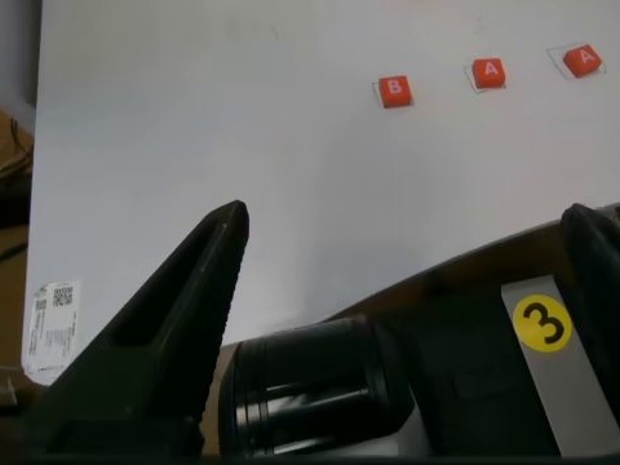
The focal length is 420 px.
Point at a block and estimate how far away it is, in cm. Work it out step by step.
Position in the image: (395, 91)
Endpoints: (393, 76), (397, 107)
Apparent span = √((397 - 393)² + (107 - 76)²) = 31 px
True span ≈ 3.4 cm
Depth = focal length · true span / apparent span = 420 · 3.4 / 31 = 46.1 cm
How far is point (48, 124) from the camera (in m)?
0.43
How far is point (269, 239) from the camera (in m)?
0.40
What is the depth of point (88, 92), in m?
0.45
